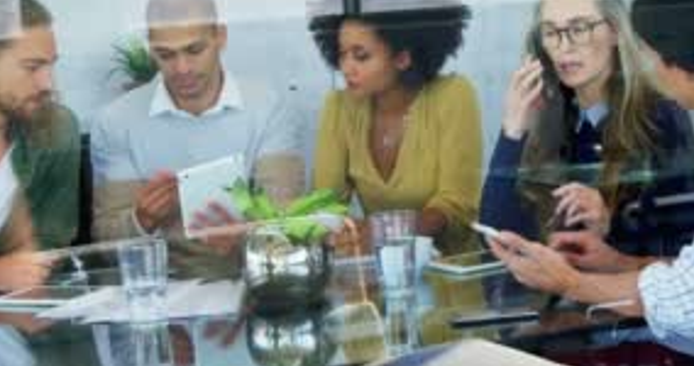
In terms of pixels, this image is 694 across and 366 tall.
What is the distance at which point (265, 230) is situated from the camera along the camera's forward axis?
4290 millimetres

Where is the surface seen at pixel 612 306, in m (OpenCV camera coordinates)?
(0.54, 0.25, 4.12)

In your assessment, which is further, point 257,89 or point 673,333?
point 257,89

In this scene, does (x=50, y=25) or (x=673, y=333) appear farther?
(x=50, y=25)

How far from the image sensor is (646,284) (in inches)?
139

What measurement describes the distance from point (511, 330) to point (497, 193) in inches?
42.1

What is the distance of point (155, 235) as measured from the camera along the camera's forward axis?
4698 mm

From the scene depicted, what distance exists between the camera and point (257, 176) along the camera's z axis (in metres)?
4.82

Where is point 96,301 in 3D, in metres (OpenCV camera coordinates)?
(-0.51, 0.24, 4.19)

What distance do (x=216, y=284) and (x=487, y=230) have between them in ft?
2.62

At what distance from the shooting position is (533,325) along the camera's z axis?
12.8 feet

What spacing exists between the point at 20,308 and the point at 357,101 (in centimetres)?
103

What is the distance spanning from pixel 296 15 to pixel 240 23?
0.14 m

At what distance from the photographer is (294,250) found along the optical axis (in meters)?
4.18

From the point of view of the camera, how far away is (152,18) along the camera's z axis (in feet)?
15.5

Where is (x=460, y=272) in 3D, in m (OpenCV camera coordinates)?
(0.24, 0.19, 4.36)

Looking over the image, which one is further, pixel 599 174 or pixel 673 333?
pixel 599 174

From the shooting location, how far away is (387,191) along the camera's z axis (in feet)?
15.9

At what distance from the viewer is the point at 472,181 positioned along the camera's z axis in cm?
492

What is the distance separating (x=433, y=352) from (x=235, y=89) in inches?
39.8

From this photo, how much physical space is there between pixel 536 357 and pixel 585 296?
221 millimetres
